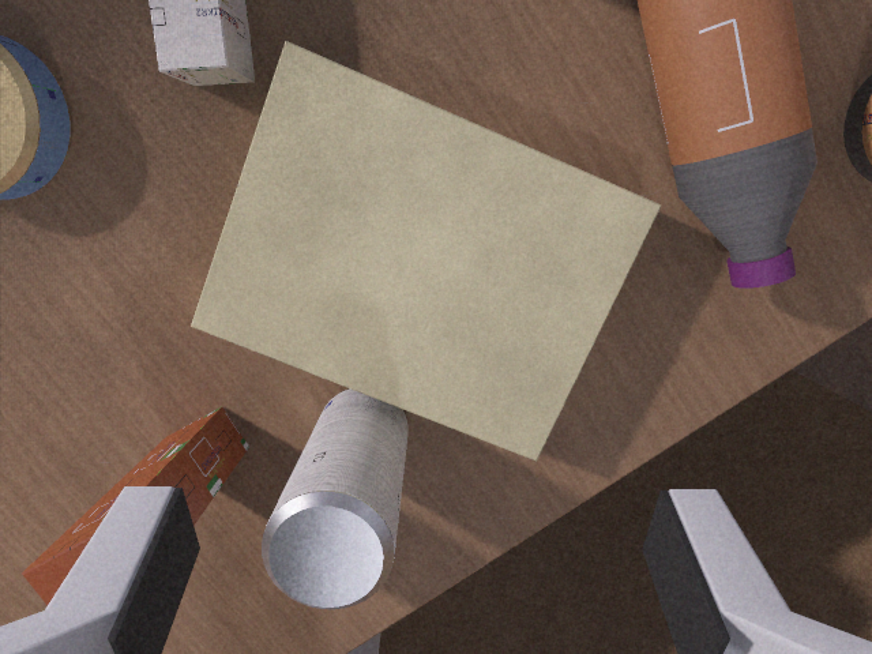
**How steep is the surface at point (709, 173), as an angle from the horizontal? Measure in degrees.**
52

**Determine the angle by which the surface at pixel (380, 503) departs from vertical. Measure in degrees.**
0

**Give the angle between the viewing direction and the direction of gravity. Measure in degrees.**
13

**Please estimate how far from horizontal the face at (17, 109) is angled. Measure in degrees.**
1

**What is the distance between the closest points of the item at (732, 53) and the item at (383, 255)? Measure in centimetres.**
1.2

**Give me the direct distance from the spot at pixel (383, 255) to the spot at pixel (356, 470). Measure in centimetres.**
11.1

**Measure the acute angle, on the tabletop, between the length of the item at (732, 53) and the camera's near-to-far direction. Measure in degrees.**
17

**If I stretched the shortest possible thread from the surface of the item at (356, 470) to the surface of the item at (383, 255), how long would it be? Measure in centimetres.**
0.5

